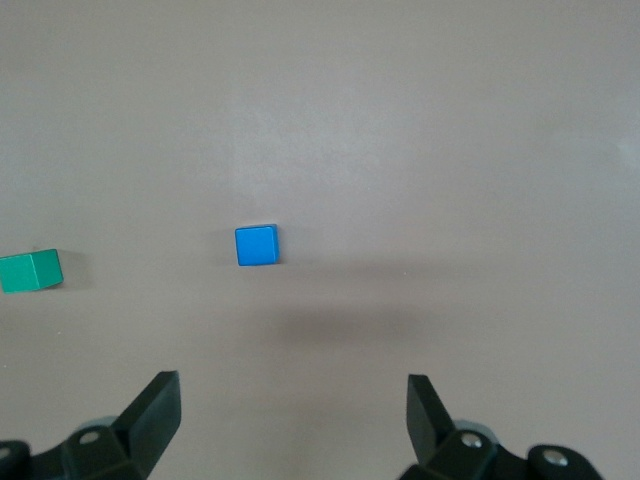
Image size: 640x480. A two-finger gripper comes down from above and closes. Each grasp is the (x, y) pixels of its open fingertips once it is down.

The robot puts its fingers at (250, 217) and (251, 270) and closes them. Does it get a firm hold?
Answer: Yes

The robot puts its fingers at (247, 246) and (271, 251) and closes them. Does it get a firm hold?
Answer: No

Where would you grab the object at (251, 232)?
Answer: [[233, 246], [285, 241]]

